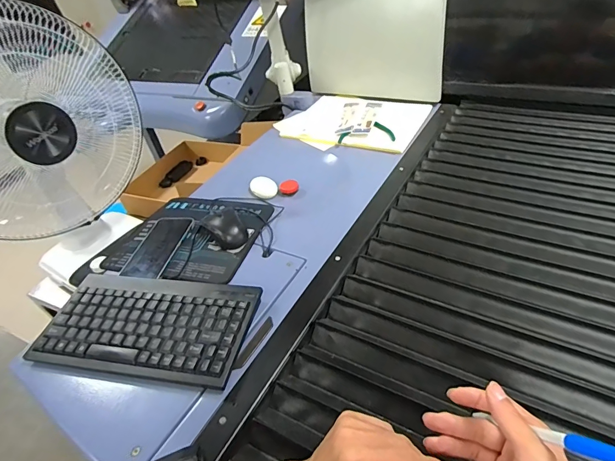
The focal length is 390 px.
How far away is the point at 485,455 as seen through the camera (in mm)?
337

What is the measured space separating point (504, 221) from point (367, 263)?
9.96 inches

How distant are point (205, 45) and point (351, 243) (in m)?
1.67

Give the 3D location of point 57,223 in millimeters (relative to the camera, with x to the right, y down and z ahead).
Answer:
(-614, -18, 994)

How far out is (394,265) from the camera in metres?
0.61

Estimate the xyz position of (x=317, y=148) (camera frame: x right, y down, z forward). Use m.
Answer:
(0.025, -0.193, 0.920)

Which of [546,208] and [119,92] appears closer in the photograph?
[546,208]

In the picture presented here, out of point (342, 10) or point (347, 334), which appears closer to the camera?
point (347, 334)

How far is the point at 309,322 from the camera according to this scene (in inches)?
21.04

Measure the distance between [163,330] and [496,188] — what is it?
2.049 feet

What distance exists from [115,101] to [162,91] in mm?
850

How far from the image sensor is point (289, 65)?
1113 mm

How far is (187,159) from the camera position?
1.54 metres

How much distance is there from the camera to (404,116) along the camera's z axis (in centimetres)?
97.0

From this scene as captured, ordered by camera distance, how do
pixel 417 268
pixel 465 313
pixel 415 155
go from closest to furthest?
pixel 465 313, pixel 417 268, pixel 415 155

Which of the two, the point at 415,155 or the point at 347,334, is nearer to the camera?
the point at 347,334

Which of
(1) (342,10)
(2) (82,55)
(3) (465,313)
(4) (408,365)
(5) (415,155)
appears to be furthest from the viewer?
(1) (342,10)

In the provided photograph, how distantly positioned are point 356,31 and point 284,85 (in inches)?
9.50

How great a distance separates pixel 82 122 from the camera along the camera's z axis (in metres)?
0.97

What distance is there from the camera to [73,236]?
1094mm

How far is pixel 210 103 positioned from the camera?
66.58 inches

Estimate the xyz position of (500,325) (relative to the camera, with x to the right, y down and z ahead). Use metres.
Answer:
(0.257, 0.127, 0.509)

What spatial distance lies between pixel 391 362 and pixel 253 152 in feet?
2.00
